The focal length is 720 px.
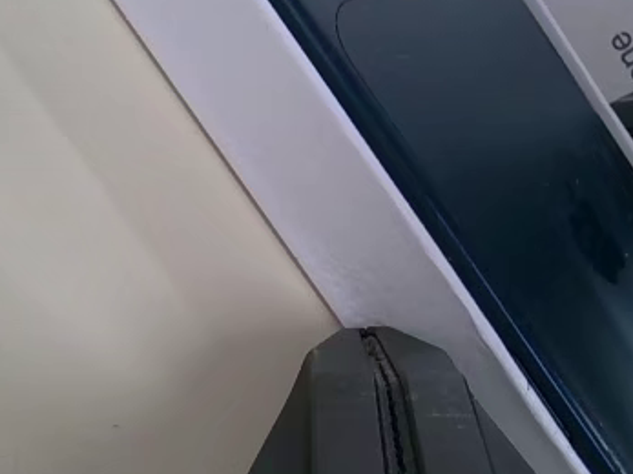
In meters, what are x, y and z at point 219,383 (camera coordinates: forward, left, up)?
(0.094, 0.013, -0.019)

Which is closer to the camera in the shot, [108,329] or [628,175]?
[108,329]

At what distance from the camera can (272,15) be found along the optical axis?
95 millimetres

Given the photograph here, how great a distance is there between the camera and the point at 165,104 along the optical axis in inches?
4.25

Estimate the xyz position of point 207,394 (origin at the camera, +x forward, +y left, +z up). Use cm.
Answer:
(9.2, 1.4, -2.1)

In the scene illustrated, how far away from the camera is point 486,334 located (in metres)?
0.090

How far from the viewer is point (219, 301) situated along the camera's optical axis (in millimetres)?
99

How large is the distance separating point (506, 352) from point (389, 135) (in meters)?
0.032

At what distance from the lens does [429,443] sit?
6.5 centimetres

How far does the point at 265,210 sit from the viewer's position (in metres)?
0.105

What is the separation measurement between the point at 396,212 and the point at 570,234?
0.041m

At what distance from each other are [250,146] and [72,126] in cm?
2.4

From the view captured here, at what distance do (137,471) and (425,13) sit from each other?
0.269ft

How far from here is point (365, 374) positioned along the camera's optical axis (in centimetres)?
7.7

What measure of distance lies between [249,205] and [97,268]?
0.087ft

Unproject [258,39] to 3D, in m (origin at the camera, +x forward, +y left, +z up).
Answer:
(0.096, 0.008, 0.026)

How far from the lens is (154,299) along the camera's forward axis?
0.305 ft

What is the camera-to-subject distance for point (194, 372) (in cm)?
9.3

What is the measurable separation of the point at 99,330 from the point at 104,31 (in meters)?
0.046

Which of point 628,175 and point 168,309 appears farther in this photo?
point 628,175

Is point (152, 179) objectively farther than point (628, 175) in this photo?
No
